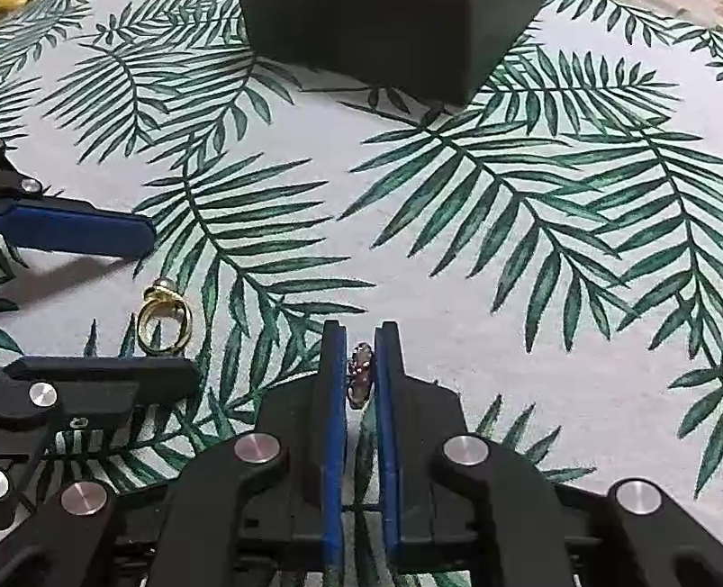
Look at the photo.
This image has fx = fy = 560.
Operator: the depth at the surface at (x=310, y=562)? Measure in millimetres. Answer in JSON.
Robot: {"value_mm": 76}
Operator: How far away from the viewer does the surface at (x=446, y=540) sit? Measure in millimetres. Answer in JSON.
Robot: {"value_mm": 74}
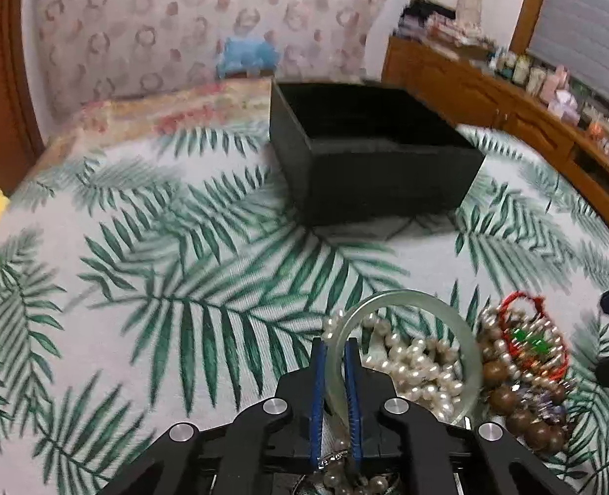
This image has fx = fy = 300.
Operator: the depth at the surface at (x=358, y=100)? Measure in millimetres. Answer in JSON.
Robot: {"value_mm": 257}
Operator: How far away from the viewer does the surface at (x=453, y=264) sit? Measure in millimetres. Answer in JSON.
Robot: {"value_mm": 183}
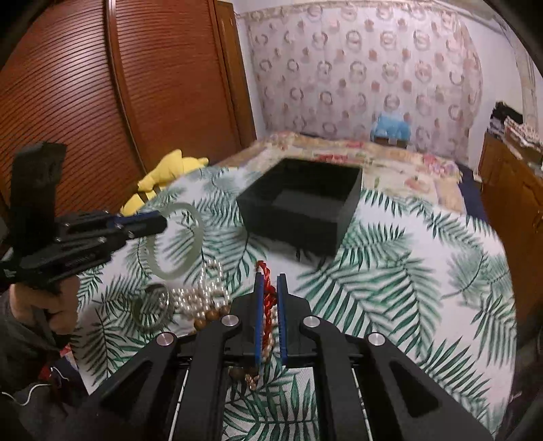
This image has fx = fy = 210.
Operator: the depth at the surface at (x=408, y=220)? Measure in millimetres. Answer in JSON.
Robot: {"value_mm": 253}
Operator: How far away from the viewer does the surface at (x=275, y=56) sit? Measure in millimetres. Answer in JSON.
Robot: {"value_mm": 1610}
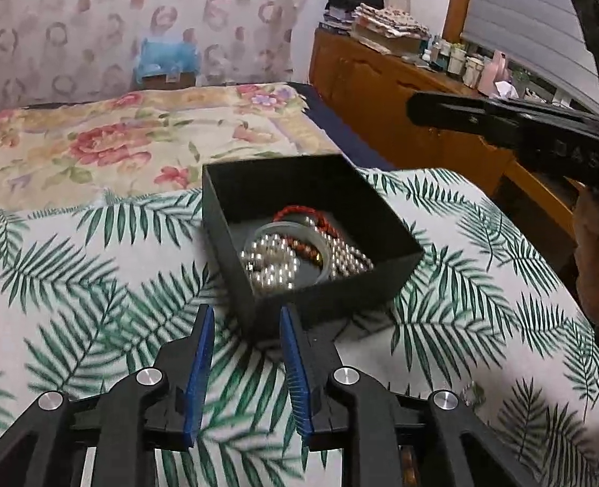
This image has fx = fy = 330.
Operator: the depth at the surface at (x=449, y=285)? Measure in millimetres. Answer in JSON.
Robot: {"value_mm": 289}
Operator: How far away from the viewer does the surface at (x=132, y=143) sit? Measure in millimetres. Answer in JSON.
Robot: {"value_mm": 879}
